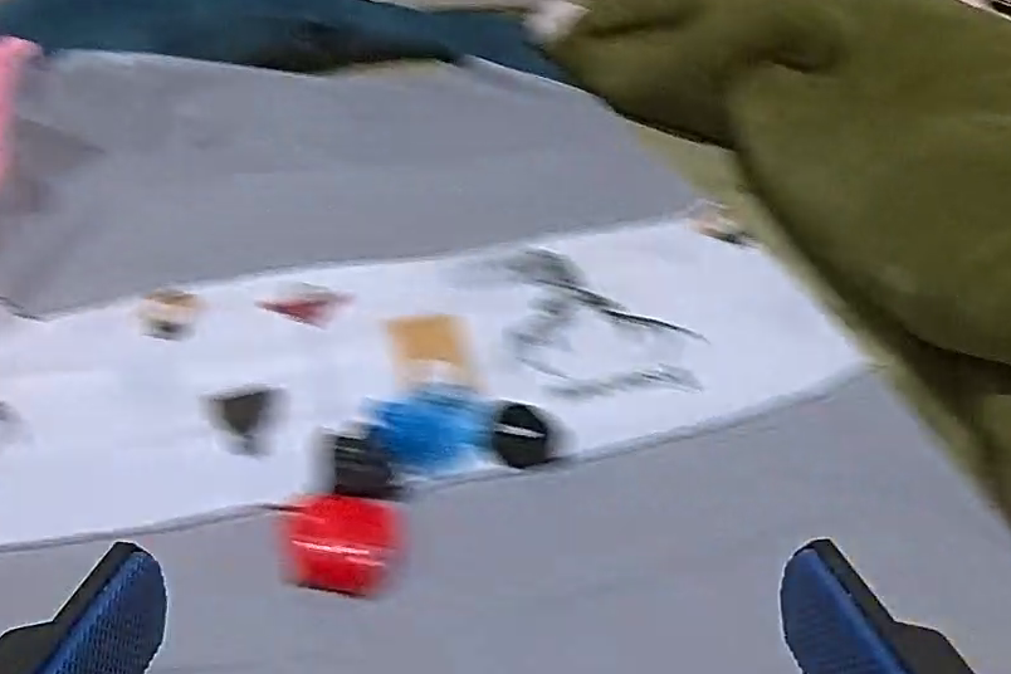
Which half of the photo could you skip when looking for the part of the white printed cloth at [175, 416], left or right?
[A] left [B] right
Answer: B
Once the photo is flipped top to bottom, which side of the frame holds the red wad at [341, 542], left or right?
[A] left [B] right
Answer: A
